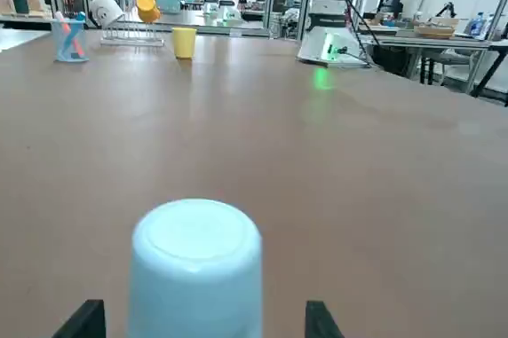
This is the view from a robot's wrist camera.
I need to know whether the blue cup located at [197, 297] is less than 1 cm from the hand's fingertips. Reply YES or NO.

NO.

